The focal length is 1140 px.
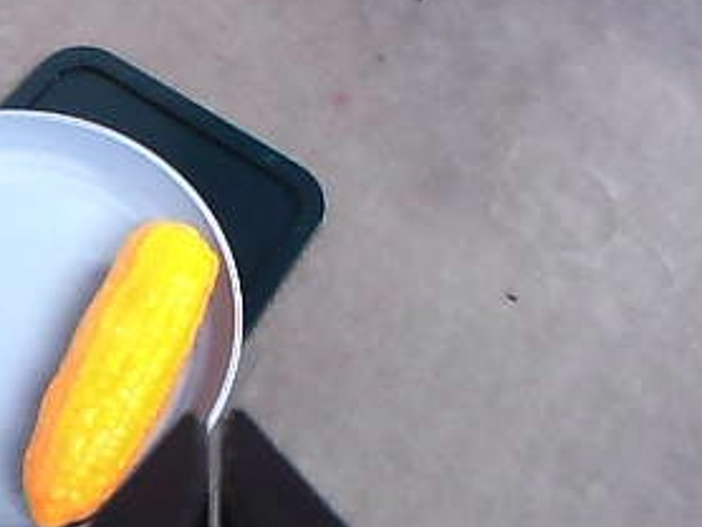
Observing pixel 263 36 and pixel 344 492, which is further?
pixel 263 36

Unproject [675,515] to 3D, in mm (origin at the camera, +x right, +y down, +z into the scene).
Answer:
(140, 109, 537)

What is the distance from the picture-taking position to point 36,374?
499mm

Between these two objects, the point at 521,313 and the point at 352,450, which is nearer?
the point at 352,450

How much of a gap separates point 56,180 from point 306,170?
0.125 m

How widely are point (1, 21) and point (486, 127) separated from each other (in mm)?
265

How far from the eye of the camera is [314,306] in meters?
0.549

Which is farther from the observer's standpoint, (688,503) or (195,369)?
(688,503)

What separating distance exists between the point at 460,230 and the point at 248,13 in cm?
16.9

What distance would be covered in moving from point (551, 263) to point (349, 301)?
0.107 m

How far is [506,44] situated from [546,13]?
0.120ft

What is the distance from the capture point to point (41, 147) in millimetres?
536

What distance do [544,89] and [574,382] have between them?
0.172m

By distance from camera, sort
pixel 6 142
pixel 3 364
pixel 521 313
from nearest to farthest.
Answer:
pixel 3 364 < pixel 6 142 < pixel 521 313

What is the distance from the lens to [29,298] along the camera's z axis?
1.688 ft

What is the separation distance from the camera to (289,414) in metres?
0.520

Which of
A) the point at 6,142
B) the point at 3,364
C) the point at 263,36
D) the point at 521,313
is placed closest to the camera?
the point at 3,364

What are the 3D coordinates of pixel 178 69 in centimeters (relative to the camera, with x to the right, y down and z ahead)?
(-9.1, -10.3, 59.7)

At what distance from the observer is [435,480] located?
20.47 inches

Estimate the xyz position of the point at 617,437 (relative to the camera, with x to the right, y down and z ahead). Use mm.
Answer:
(119, 78, 549)

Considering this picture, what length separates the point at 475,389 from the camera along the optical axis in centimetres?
54.6

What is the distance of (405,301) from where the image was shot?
560 mm

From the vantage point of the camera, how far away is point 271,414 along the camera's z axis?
1.701ft
